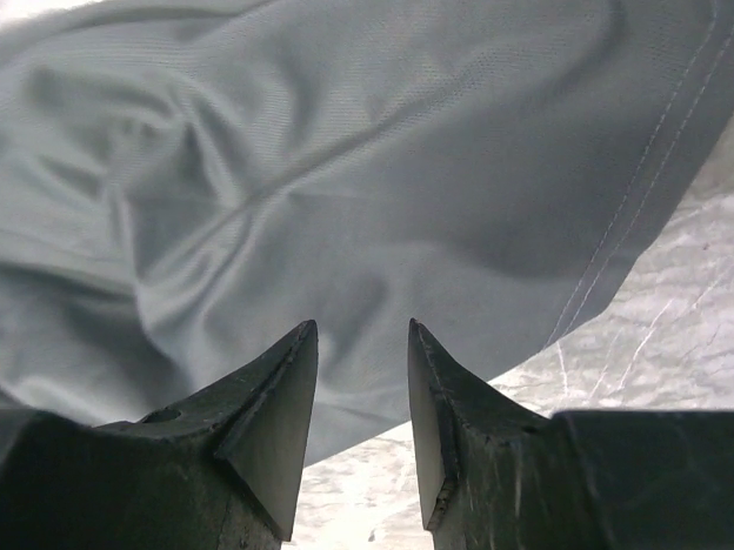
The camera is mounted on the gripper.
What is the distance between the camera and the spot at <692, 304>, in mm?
Roughly 180 millimeters from the viewpoint.
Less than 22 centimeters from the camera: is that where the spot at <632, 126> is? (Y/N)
Y
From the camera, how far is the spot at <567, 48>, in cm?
Around 14.2 centimeters.
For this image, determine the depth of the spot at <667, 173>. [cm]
I'd say 15.6 centimeters.
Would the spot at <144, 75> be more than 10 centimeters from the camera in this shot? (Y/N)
Y
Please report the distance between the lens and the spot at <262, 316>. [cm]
20.4 centimeters from the camera.
